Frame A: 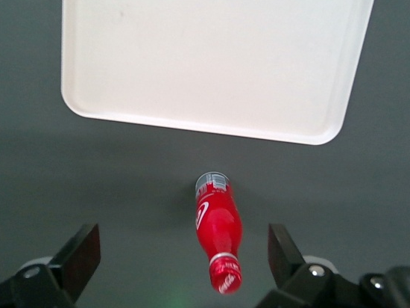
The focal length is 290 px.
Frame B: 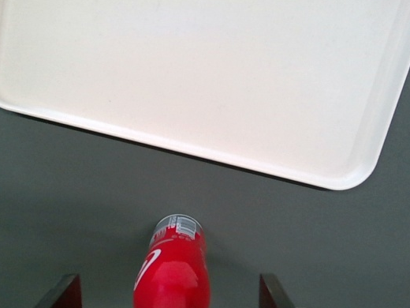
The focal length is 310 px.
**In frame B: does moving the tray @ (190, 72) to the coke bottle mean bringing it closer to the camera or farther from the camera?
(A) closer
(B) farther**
(A)

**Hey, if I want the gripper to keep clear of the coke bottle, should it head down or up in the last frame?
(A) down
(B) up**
(B)

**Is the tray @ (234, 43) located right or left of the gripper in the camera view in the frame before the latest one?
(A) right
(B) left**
(A)

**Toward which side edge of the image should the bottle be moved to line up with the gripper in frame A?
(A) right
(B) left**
(B)

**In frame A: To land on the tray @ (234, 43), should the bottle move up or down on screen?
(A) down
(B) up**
(B)

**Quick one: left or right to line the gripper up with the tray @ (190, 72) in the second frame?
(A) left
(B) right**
(B)

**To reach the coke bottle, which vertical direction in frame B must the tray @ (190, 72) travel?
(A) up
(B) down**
(B)

